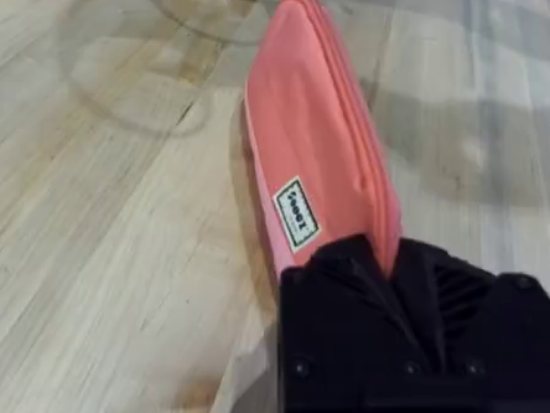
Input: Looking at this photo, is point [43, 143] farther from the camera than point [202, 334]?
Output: Yes
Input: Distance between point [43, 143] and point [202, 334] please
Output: I'd say 6.6 inches.
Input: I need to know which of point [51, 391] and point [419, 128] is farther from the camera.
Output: It's point [419, 128].
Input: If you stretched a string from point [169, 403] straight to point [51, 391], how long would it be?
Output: Straight line: 2.1 inches.
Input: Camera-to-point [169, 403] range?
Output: It's 8.3 inches away.
